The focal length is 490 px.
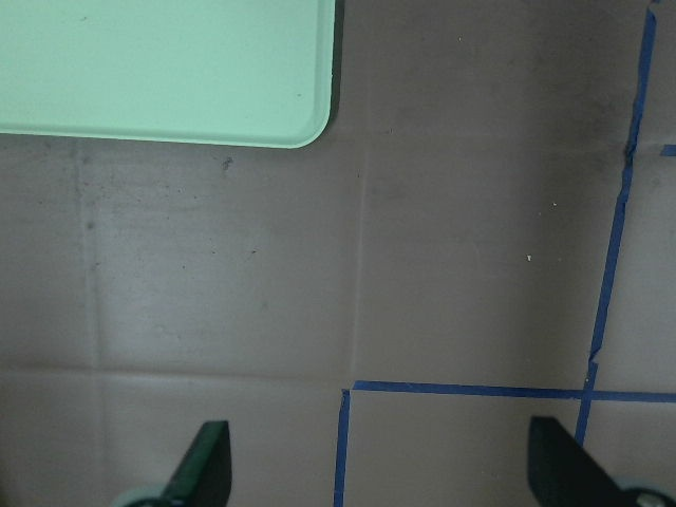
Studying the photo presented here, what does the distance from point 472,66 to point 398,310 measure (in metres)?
0.22

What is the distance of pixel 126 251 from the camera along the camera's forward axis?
1.460ft

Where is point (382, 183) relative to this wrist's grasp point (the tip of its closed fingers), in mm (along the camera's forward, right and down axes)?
(270, 26, -121)

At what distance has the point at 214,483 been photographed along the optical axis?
0.13 meters

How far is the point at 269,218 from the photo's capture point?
0.44m

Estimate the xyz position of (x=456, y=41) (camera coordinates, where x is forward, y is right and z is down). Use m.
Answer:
(0.404, 0.097, -0.176)

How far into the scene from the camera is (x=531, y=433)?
0.14 m

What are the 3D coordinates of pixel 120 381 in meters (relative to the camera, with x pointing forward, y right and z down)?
(0.474, -0.212, 0.123)

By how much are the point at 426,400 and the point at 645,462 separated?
0.24 m

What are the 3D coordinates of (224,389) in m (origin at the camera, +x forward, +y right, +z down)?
(0.476, -0.112, 0.130)

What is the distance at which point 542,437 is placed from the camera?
0.441 feet

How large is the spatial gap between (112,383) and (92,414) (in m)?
0.04

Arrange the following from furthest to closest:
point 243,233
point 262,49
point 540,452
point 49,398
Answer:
point 49,398 > point 243,233 > point 262,49 > point 540,452

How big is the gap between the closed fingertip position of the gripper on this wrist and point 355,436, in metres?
0.35

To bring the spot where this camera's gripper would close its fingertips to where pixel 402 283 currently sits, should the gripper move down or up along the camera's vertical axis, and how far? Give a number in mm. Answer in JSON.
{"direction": "up", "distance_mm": 32}

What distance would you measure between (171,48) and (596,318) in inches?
17.60

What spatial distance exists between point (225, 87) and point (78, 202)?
0.17 meters

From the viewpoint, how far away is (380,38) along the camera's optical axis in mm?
404

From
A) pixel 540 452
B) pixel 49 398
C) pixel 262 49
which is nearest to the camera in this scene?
pixel 540 452

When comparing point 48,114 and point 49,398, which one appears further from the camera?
point 49,398

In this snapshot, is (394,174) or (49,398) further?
(49,398)

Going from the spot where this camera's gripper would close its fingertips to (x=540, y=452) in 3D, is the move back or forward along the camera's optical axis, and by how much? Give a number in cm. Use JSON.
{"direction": "back", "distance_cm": 2.4}

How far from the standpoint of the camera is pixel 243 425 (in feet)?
1.59

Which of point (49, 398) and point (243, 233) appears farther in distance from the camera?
point (49, 398)

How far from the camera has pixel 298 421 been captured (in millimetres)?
484

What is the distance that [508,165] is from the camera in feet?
1.40

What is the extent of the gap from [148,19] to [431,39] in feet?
0.76
